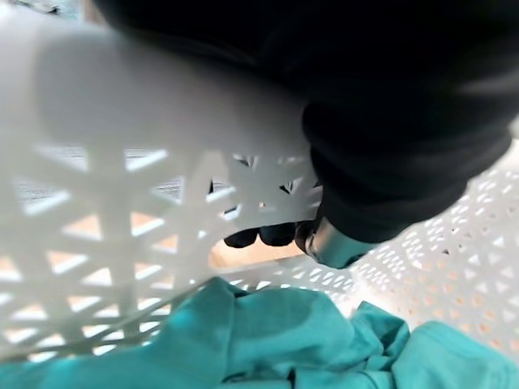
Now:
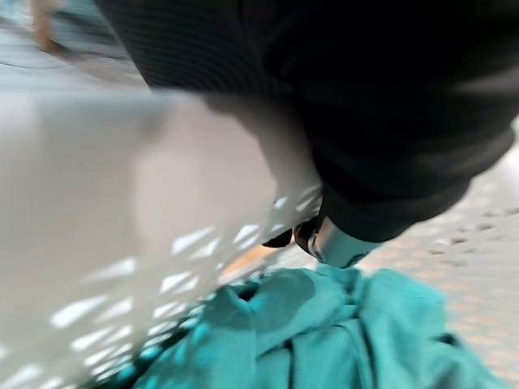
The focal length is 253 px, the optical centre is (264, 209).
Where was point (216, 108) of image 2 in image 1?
moved
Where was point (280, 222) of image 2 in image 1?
moved
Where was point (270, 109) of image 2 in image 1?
moved
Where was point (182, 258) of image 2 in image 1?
moved
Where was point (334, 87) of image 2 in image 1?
on the gripper
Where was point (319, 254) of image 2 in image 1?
on the gripper
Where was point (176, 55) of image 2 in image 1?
moved
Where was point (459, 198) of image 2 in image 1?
on the gripper
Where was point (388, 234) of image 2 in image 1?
on the gripper
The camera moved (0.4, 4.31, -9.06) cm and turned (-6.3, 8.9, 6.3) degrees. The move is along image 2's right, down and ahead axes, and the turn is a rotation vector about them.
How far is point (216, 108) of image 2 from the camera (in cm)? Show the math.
Match in image 1: it moved, so can't triangulate
Depth by eye ≈ 6.3 cm
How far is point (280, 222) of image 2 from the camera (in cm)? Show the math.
Match in image 1: it moved, so can't triangulate
Depth by eye ≈ 9.0 cm
